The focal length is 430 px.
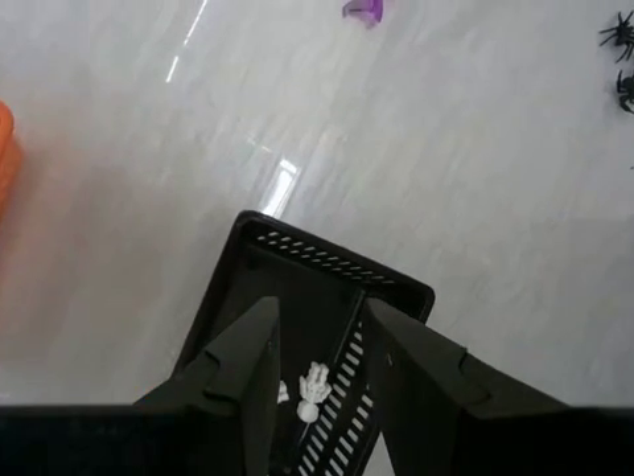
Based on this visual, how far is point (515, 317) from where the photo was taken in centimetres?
31.1

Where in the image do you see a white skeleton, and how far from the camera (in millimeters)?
[313, 389], 255 millimeters

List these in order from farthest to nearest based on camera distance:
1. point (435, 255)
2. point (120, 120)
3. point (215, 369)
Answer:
1. point (435, 255)
2. point (120, 120)
3. point (215, 369)

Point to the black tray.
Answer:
(326,270)

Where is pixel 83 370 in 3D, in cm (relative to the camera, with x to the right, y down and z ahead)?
(-13.1, 7.4, 22.8)

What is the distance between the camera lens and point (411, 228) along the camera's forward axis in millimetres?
281

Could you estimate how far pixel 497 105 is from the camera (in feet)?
0.960

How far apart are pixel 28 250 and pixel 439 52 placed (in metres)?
0.269

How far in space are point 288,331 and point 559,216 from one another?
0.209 m

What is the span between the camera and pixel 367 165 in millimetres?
269

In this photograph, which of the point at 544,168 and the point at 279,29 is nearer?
the point at 279,29

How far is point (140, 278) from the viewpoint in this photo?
23.3 cm

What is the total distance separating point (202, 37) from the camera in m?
0.233

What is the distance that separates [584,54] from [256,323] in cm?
33.0

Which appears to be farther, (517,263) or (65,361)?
(517,263)

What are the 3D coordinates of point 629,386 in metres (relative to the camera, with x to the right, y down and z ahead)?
(0.242, 0.116, 0.348)

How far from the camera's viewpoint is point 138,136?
0.227m

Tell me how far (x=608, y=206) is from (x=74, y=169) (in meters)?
0.358

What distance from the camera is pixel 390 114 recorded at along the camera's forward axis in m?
0.270
